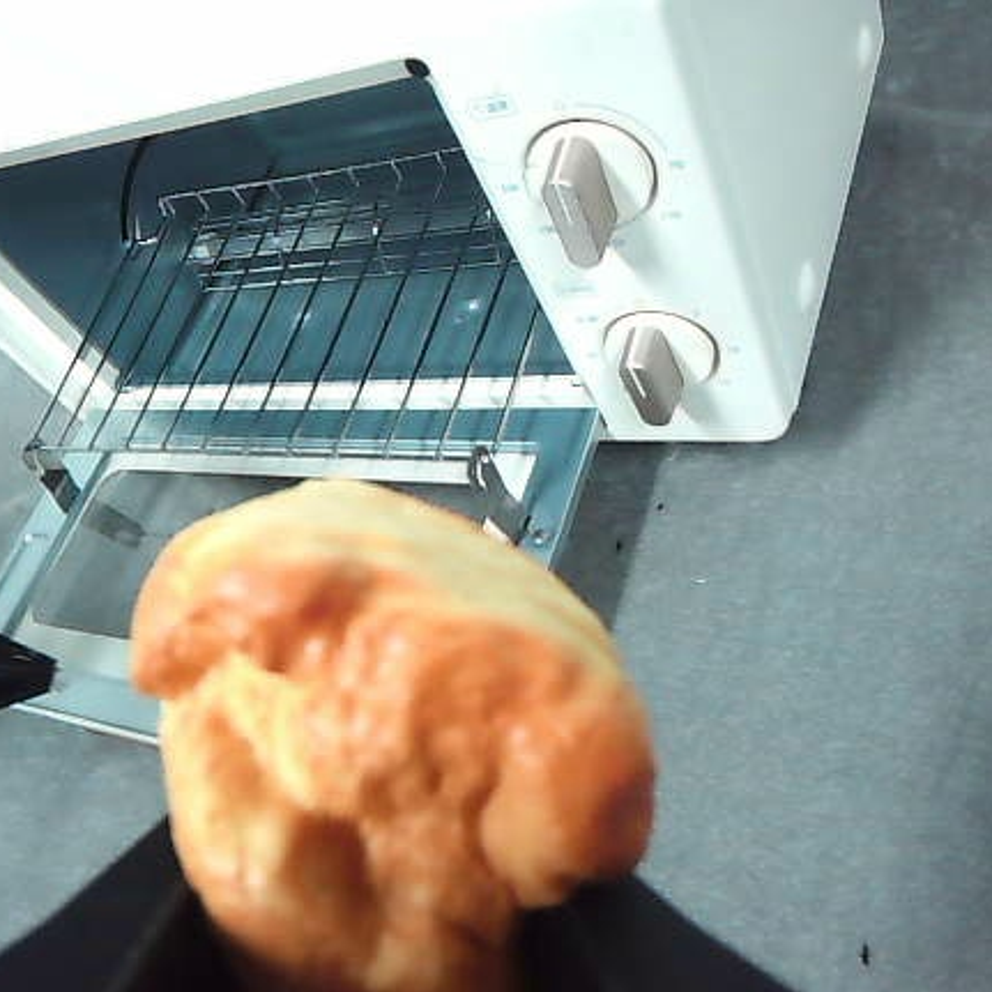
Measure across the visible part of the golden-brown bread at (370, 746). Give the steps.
Physical span: about 4.5 cm
Edges: (234, 942), (510, 548)
Span in the image = sqrt((510 - 234)^2 + (942 - 548)^2) = 481 px
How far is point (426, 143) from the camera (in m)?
0.535
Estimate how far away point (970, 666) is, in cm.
32.1
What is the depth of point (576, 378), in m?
0.384
